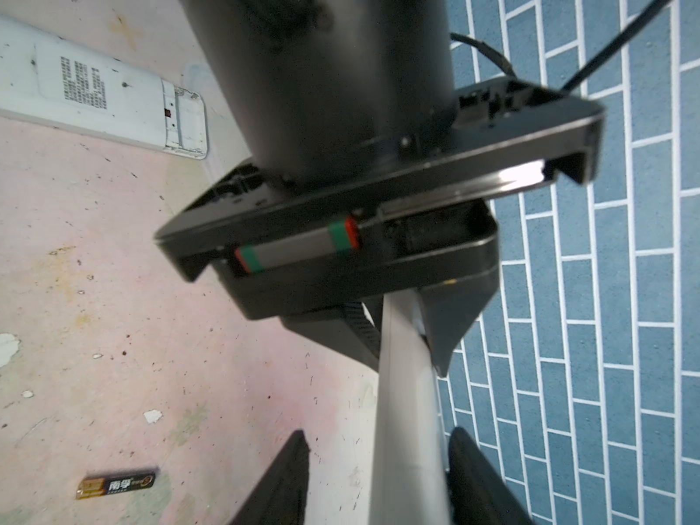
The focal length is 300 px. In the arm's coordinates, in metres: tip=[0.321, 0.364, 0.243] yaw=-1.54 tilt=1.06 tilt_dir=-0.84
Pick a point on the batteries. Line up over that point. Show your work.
Batteries: at (118, 485)
Spot straight below the gripper: (129, 371)
Gap right in the image ≈ -0.003 m
Gap up in the image ≈ -0.072 m
Image right, in the arm's axes = (cos(yaw), sin(yaw)) = (cos(-1.54), sin(-1.54)) = (0.031, -1.000)
Image up, in the arm's axes = (-sin(yaw), cos(yaw)) = (1.000, 0.031)
Move = gap right × image right + gap up × image up = -0.003 × (0.031, -1.000) + (-0.072) × (1.000, 0.031) = (-0.072, 0.001) m
New position = tip + move = (0.321, 0.364) + (-0.072, 0.001) = (0.249, 0.365) m
Length of the move = √((-0.072)² + 0.001²) = 0.072 m
Lined up already (within 0.02 m)? 0.072 ≥ 0.02, so no
